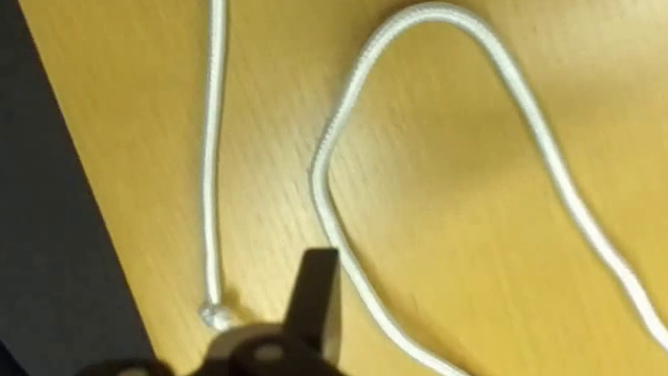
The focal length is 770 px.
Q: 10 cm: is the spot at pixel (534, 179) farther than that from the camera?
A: Yes
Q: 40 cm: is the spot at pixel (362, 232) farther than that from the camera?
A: No
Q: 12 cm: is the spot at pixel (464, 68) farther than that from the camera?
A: Yes
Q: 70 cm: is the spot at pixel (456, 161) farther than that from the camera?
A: No
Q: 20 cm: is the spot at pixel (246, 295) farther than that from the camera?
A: Yes
